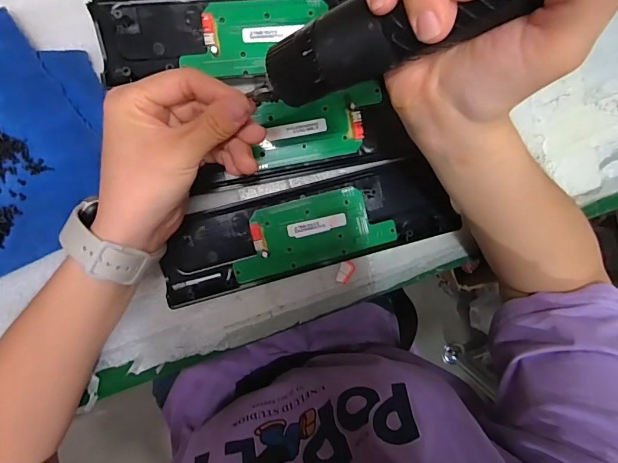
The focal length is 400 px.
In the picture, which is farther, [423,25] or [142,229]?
[142,229]

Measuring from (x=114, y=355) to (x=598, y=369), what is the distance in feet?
1.175

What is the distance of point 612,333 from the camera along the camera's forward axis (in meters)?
0.274

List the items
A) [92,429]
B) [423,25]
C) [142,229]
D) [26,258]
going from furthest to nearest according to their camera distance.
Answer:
1. [92,429]
2. [26,258]
3. [142,229]
4. [423,25]

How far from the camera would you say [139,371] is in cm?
33.6

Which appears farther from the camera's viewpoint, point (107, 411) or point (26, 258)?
point (107, 411)

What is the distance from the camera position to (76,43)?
295 mm

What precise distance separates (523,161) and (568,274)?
0.367 feet

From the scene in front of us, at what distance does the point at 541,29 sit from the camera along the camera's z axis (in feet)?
0.455

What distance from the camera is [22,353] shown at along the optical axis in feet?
0.807

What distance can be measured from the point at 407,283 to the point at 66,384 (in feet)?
0.919

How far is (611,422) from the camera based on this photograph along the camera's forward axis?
8.87 inches

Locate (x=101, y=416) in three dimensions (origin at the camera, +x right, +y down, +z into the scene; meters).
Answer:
(-0.566, 0.503, 1.079)

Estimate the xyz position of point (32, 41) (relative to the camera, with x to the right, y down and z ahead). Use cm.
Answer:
(-20.1, -13.8, 28.8)

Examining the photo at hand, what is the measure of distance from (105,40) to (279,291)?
0.769 feet

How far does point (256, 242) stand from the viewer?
315mm

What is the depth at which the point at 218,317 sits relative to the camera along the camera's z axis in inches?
13.26

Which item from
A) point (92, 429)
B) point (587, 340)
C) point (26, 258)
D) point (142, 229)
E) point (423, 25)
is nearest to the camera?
point (423, 25)

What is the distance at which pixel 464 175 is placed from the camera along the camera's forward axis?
0.223 meters

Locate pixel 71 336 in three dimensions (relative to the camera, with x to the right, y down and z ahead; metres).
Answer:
(-0.153, 0.068, 0.255)

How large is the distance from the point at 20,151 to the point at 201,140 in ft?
0.542

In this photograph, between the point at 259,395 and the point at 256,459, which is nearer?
the point at 256,459

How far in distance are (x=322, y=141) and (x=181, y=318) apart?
0.617 feet
